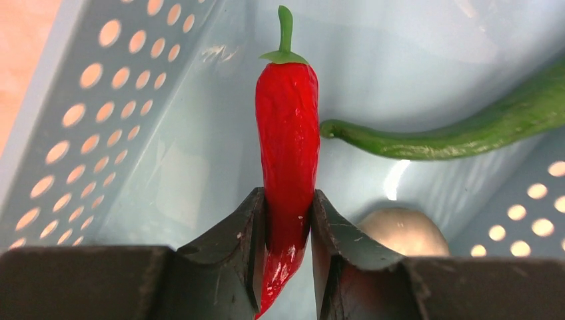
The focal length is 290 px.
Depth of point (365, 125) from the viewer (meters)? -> 0.164
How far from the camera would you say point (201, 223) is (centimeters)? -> 18.0
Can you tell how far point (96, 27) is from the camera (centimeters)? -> 8.2
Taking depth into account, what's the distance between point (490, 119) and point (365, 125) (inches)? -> 2.4
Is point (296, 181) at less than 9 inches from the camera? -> yep
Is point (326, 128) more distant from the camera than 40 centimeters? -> nope
